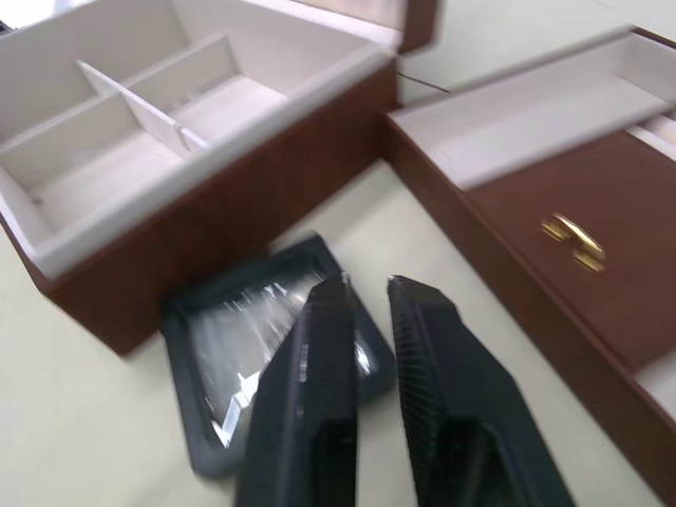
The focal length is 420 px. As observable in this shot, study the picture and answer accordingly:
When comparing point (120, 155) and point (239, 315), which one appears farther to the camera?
point (120, 155)

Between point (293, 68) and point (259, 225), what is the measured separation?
118 millimetres

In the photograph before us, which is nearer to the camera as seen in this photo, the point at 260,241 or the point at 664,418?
the point at 664,418

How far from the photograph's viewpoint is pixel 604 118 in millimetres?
214

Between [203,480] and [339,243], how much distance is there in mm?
105

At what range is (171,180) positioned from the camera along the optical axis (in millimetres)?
140

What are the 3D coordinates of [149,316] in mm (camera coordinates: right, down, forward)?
(-71, 23, 157)

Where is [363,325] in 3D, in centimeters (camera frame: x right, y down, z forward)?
(1.0, 2.4, 14.2)

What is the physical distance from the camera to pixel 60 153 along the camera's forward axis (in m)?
0.24

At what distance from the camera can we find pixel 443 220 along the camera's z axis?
7.06 inches

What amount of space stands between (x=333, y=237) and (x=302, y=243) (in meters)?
0.03

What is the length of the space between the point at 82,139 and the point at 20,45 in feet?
0.26

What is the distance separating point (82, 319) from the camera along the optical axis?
0.453ft

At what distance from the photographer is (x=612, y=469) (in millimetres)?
120

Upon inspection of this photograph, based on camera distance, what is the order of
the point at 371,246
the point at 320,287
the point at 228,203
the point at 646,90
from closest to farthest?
the point at 320,287 → the point at 228,203 → the point at 371,246 → the point at 646,90

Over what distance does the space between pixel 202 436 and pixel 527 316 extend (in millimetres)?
114

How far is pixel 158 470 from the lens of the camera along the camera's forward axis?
132 millimetres

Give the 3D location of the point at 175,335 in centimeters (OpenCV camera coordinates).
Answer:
(-5.8, 2.9, 14.9)

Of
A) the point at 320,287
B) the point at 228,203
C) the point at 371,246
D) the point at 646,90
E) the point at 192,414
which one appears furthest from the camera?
the point at 646,90

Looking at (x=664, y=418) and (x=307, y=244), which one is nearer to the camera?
(x=664, y=418)

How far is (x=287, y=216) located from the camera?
0.18 m

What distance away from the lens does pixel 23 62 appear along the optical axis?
260 mm
